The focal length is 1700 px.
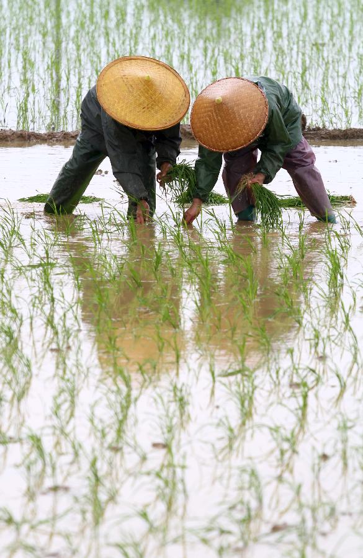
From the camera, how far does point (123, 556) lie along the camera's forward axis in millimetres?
3760

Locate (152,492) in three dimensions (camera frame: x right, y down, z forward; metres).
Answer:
(-0.07, 0.54, 4.26)

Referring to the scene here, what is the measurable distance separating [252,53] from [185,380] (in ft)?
51.0

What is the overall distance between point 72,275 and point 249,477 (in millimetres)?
3976

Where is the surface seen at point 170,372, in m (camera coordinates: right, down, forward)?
(-0.04, 0.31, 5.71)

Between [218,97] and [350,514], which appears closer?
[350,514]

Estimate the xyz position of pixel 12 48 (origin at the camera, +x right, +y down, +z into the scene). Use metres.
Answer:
(-2.20, -3.00, 22.12)

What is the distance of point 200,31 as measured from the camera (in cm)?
2234

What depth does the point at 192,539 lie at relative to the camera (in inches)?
154

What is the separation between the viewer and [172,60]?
21.8 m

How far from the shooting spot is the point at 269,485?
4340 millimetres

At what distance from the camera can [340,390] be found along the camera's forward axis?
216 inches

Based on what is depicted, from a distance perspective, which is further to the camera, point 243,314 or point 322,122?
point 322,122

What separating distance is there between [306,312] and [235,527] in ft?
10.3

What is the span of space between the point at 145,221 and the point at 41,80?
10.6m

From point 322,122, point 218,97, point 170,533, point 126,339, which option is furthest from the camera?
point 322,122

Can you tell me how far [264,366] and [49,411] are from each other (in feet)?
3.11

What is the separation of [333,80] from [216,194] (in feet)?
27.5

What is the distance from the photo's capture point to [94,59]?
21422 millimetres

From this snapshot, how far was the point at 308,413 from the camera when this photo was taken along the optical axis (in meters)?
5.14

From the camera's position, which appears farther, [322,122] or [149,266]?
[322,122]

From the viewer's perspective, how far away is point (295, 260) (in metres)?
8.56

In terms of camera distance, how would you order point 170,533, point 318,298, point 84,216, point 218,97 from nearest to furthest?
1. point 170,533
2. point 318,298
3. point 218,97
4. point 84,216
